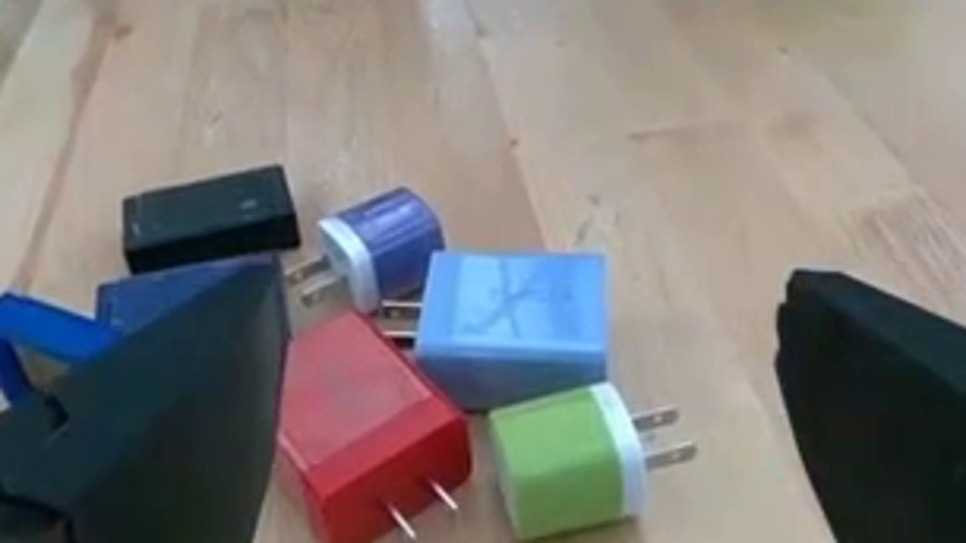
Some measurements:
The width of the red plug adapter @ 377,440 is 4 cm.
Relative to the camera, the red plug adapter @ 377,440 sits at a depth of 26 cm.
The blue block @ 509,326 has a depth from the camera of 29 cm.
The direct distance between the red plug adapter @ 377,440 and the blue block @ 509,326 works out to 5 cm.
